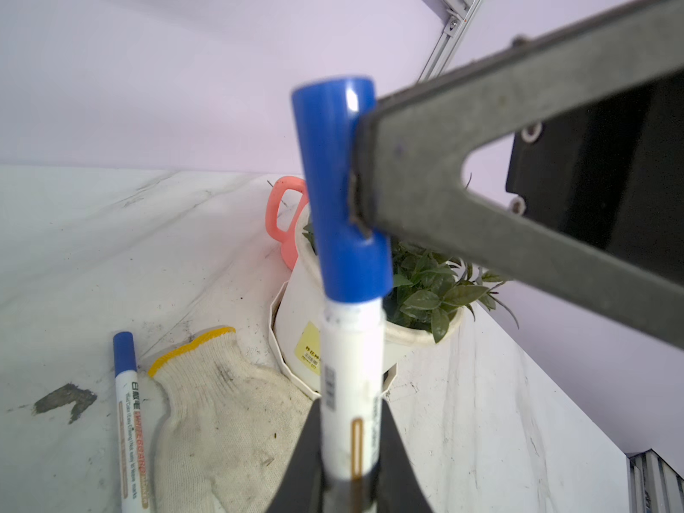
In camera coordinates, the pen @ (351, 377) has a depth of 0.055 m.
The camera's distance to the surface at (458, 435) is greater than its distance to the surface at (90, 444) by 0.131 m.
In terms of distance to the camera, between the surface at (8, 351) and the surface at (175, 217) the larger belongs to the surface at (175, 217).
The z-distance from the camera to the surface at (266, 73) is 0.422 m.
